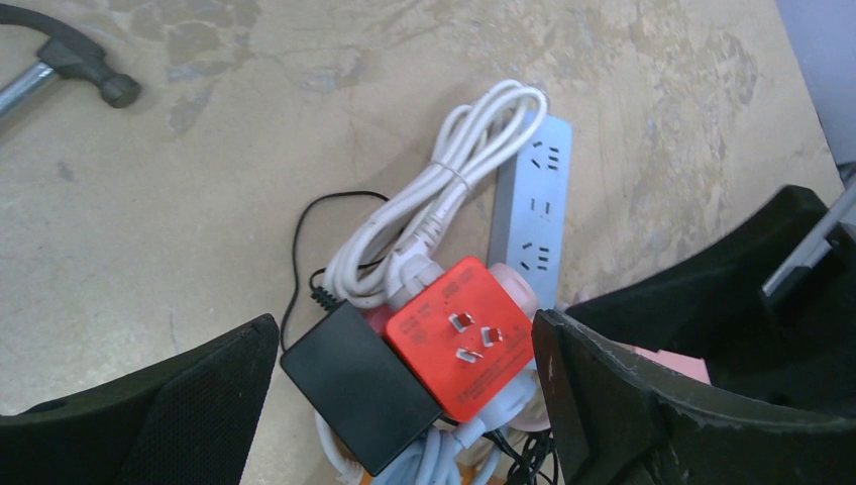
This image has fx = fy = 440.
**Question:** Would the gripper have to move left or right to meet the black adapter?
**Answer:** Left.

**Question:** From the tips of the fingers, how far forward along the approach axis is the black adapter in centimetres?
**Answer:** Approximately 0.6 cm.

